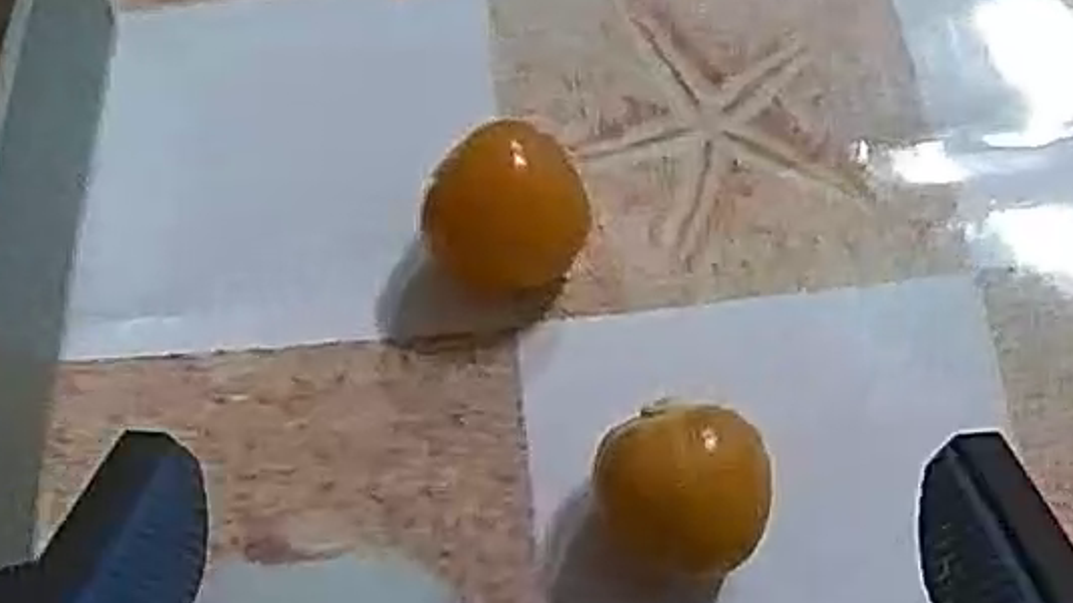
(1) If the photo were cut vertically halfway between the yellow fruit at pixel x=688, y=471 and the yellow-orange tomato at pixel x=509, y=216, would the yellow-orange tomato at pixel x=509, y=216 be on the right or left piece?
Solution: Left
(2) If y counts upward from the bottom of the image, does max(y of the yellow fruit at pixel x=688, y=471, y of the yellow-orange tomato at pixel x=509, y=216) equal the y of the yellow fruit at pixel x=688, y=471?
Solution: No
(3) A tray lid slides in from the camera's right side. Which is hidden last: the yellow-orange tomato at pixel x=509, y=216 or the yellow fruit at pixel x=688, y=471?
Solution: The yellow-orange tomato
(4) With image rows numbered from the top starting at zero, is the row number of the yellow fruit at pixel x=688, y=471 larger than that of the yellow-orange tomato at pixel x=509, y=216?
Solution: Yes
